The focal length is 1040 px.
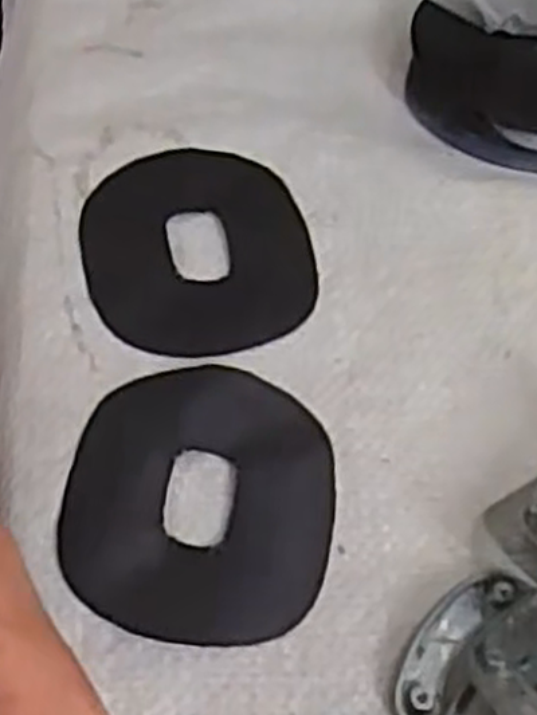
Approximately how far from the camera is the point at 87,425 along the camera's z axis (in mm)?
312

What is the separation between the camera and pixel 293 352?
1.095 ft

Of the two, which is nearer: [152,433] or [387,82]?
[152,433]

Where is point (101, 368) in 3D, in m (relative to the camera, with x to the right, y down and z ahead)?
(-0.052, 0.003, 0.323)

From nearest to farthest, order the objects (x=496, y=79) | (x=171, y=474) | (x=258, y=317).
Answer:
1. (x=171, y=474)
2. (x=258, y=317)
3. (x=496, y=79)

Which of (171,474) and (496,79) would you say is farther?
(496,79)

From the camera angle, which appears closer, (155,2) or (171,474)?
(171,474)

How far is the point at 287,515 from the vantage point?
30.7 centimetres

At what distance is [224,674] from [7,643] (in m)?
0.105

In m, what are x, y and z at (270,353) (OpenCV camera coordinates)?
(0.000, -0.002, 0.331)

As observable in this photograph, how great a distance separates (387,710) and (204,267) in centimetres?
14.6

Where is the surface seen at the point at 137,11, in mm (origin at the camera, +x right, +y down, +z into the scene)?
(-52, -138, 399)

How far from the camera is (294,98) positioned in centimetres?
38.8

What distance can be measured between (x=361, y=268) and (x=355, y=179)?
4.0 cm

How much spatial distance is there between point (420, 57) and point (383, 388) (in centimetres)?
14.6

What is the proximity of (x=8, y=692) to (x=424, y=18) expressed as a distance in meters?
0.306

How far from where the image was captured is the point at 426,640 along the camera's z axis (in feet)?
0.953

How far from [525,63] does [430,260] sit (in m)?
0.095

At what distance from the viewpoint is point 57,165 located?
14.18 inches

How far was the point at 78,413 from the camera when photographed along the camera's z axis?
315mm

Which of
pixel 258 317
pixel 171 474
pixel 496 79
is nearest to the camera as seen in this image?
pixel 171 474

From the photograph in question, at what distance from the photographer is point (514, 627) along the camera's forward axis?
29.1 centimetres

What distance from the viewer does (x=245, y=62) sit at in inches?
15.52
